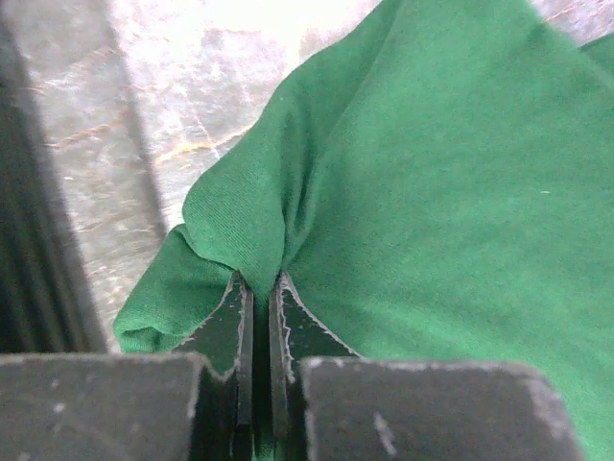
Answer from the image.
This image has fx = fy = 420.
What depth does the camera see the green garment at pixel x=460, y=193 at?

Close to 17.7 centimetres.

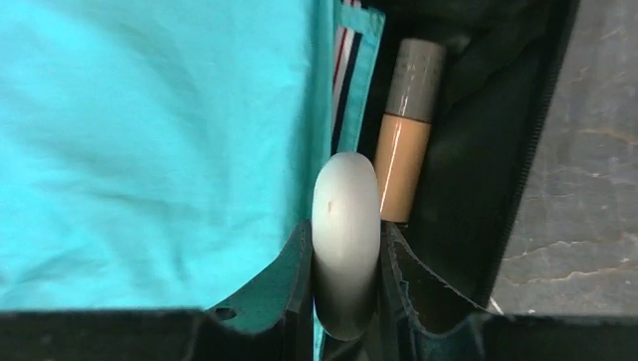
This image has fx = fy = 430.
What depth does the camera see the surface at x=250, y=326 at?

Close to 6.7 centimetres.

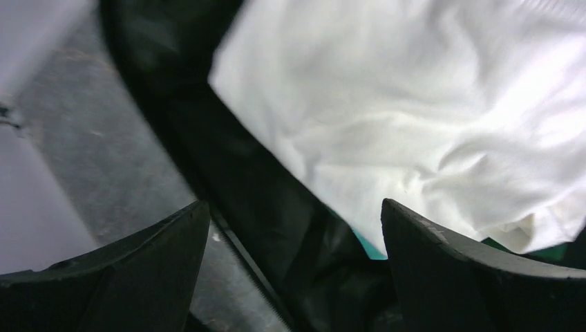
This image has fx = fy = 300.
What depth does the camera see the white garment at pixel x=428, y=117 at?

Close to 18.8 centimetres.

